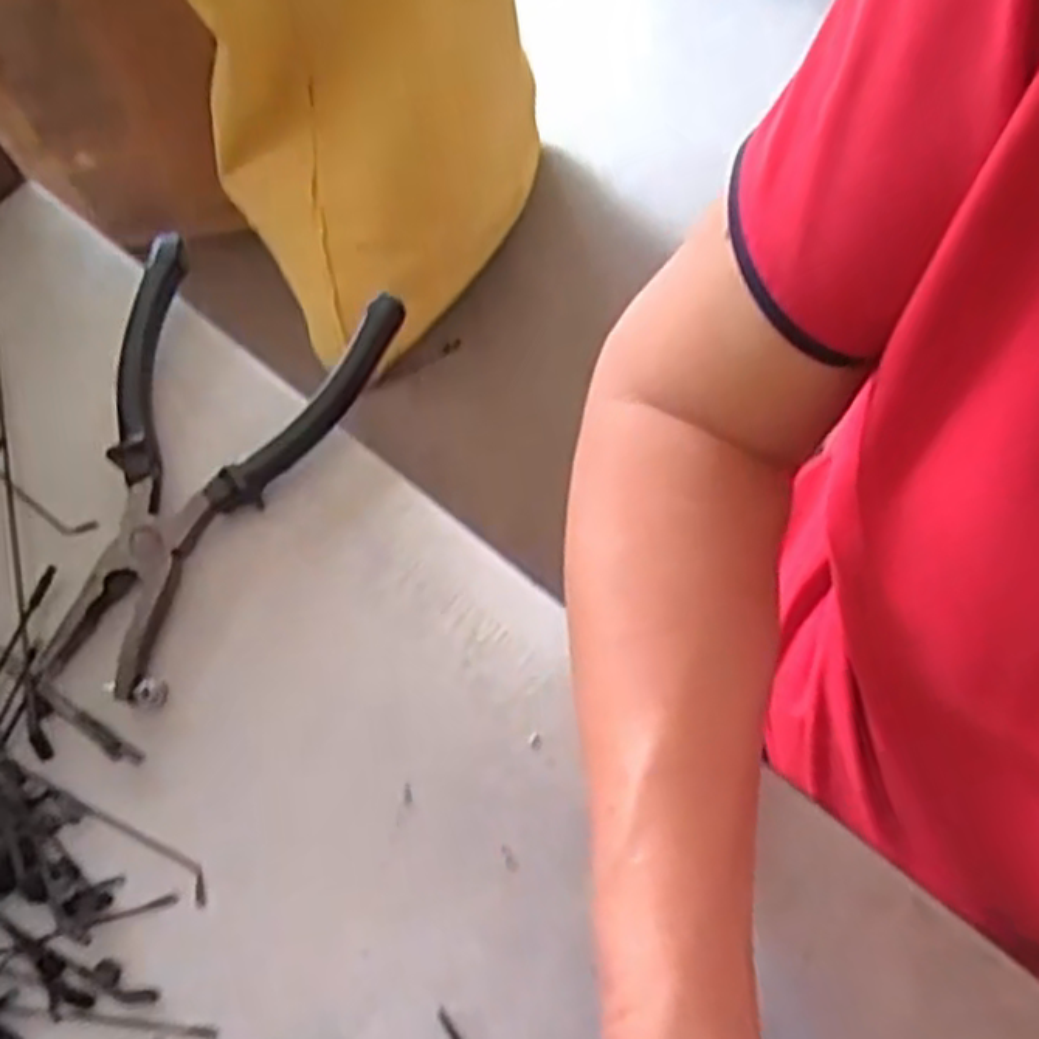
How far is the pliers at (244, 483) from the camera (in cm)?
38.6
